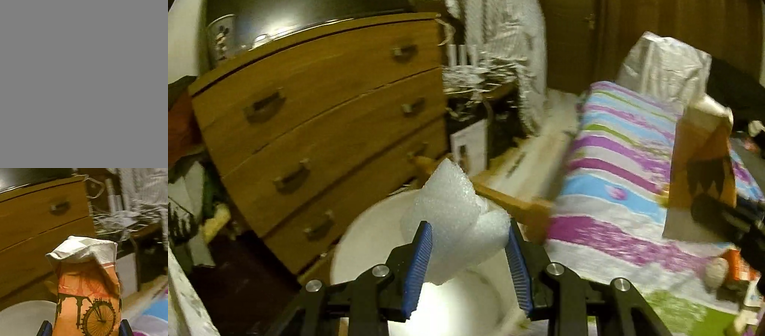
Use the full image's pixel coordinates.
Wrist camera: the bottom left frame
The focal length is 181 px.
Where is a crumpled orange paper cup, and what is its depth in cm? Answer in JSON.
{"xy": [86, 310], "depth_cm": 11.0}
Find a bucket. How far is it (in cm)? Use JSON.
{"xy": [23, 313], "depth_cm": 46.4}
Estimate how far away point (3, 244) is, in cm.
67.5
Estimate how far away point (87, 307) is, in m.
0.110
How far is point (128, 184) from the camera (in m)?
1.260
